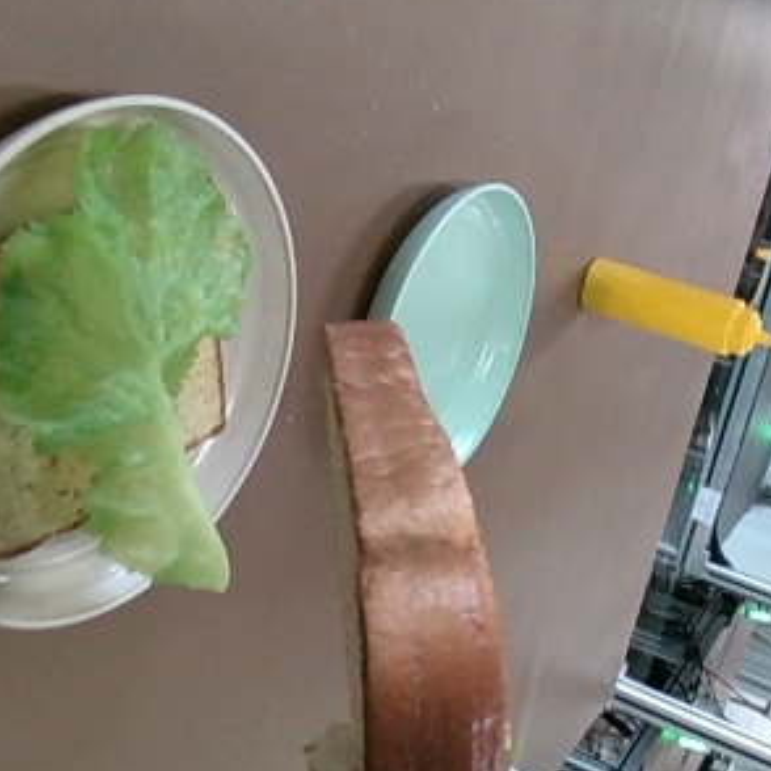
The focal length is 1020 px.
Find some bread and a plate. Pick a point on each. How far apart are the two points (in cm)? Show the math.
Bread: pixel (426, 612), depth ≈ 13.2 cm
Plate: pixel (64, 583), depth ≈ 39.8 cm
Offset in the image plane ≈ 16.4 cm
Depth offset = 39.8 − 13.2 = 26.6 cm
Total distance = √(offset in the image plane² + depth offset²) = √(16.4² + 26.6²) = 31.2 cm
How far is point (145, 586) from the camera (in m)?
0.433
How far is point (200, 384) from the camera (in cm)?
43.1
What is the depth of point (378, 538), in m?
0.141
